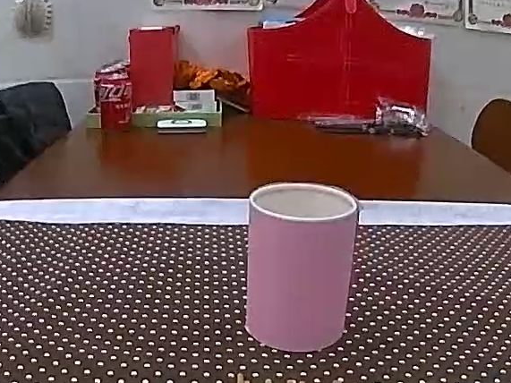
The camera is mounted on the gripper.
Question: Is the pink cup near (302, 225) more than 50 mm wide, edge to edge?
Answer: Yes.

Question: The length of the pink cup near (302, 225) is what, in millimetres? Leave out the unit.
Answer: 132

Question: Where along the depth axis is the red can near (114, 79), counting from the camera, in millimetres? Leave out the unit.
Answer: 1042

